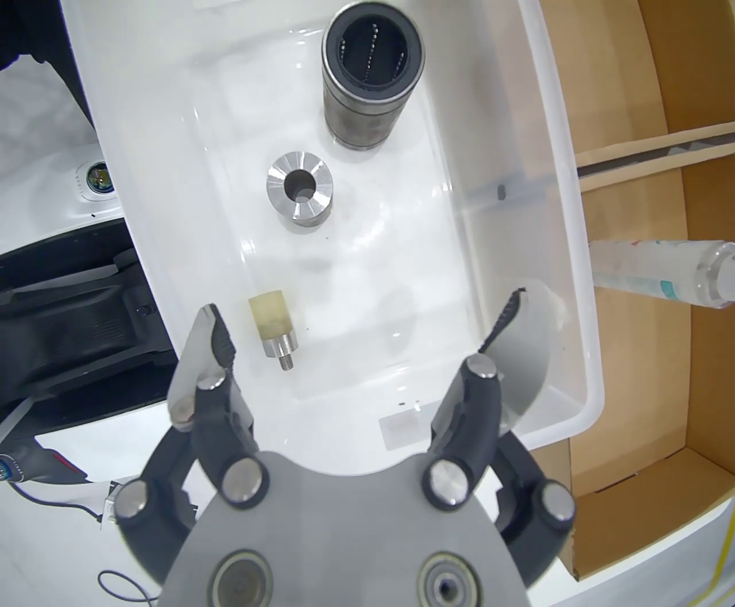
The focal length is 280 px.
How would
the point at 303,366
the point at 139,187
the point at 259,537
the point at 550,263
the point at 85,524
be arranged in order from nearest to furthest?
1. the point at 259,537
2. the point at 139,187
3. the point at 550,263
4. the point at 303,366
5. the point at 85,524

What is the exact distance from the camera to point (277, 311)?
8.29 inches

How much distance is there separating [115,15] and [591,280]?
0.922ft

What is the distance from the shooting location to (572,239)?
12.5 centimetres

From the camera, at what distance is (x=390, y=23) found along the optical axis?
131 mm

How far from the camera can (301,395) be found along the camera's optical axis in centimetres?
23.2

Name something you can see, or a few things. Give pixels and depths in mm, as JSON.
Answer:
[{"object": "shiny metal bushing", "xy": [298, 186], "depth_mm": 169}, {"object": "dark ribbed sleeve", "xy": [371, 74], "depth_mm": 164}, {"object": "small stud", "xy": [271, 326], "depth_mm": 209}]

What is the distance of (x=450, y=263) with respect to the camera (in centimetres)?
22.2

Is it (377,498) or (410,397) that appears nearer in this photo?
(377,498)

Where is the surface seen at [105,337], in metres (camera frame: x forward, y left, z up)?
(0.506, 0.475, -0.088)

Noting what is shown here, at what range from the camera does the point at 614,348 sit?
24.0cm

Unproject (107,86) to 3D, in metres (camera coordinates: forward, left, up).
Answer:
(0.111, 0.108, 0.090)

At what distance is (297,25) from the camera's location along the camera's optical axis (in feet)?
0.610

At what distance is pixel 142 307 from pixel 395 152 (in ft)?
1.838

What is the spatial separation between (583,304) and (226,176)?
23.8 cm

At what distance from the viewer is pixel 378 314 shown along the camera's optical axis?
226 mm

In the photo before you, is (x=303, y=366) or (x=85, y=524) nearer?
(x=303, y=366)

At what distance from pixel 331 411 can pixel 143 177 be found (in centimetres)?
20.7
